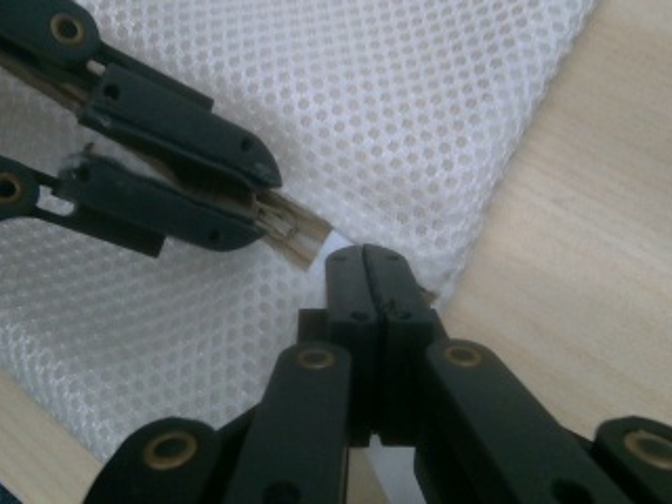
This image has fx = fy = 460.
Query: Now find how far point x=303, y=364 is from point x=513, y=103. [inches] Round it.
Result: 4 in.
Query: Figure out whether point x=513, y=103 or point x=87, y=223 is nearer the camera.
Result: Point x=87, y=223.
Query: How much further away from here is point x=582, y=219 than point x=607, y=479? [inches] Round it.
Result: 3 in.
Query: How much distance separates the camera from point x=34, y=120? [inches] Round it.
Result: 5 in.
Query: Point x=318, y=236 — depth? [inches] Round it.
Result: 5 in.
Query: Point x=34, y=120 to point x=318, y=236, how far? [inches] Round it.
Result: 4 in.
